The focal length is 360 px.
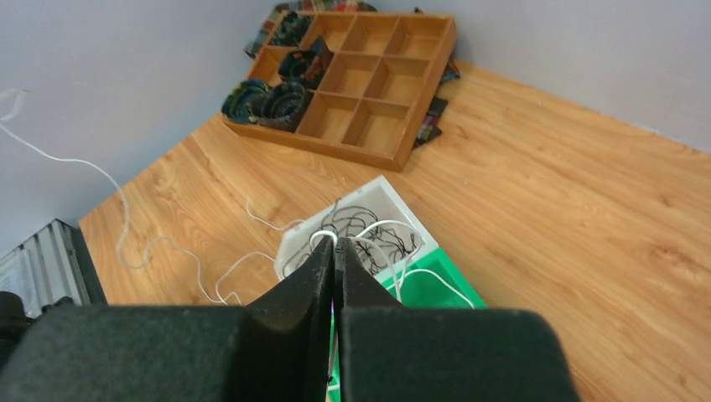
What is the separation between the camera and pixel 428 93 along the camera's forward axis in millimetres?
551

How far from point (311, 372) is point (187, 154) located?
72.8 cm

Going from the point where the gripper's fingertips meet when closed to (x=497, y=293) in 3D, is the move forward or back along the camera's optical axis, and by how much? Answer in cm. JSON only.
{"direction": "forward", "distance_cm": 25.8}

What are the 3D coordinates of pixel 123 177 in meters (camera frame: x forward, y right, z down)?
(0.747, -0.477, -0.046)

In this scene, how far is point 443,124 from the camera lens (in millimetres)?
566

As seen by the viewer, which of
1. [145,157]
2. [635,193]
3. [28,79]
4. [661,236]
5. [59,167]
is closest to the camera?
[661,236]

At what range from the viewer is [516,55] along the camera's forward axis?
0.543 metres

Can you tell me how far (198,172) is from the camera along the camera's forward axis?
0.667 m

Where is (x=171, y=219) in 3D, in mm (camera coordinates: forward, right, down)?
(620, -312, 35)

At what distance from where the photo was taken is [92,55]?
60.6cm

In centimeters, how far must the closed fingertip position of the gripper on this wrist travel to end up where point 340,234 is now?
31.7

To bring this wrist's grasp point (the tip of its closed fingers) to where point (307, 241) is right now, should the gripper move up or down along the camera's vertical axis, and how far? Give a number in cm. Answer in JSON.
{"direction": "down", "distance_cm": 3.4}

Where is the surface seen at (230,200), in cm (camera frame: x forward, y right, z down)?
(60.4, -20.5, 0.3)

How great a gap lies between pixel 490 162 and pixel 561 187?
95mm

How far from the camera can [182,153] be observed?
714 mm

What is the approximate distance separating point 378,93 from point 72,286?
604 millimetres

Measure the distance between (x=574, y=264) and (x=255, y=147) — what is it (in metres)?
0.527

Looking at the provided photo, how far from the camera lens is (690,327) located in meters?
0.342

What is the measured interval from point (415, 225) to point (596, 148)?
11.04 inches

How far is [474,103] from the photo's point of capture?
0.573 m

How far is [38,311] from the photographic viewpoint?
1.922ft

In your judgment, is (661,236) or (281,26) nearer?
(661,236)

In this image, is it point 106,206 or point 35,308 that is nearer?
point 35,308

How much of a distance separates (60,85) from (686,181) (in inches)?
35.97

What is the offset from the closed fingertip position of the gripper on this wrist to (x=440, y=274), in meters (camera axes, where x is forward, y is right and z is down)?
(0.220, 0.096, 0.058)

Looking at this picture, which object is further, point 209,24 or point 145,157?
point 145,157

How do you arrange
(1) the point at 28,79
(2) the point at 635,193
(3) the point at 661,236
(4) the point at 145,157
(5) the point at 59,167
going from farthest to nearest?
1. (4) the point at 145,157
2. (5) the point at 59,167
3. (1) the point at 28,79
4. (2) the point at 635,193
5. (3) the point at 661,236
